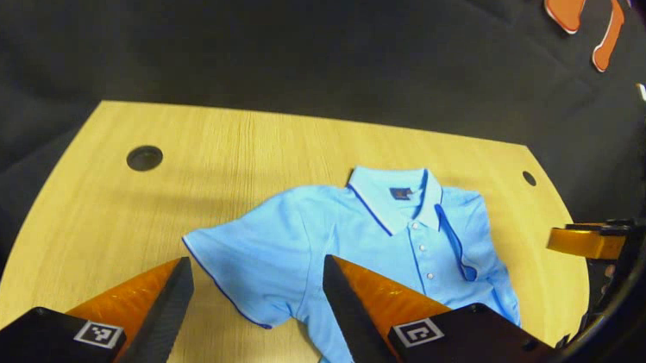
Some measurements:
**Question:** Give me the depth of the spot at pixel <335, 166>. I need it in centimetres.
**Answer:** 40.8 centimetres

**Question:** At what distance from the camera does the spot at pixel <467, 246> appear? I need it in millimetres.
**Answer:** 360 millimetres

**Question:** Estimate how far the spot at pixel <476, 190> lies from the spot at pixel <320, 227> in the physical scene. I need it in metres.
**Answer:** 0.327 metres

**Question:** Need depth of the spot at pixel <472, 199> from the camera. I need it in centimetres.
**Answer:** 43.1 centimetres

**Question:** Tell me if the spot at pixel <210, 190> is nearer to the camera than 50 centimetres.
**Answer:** yes

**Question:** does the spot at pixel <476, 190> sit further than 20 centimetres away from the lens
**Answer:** yes

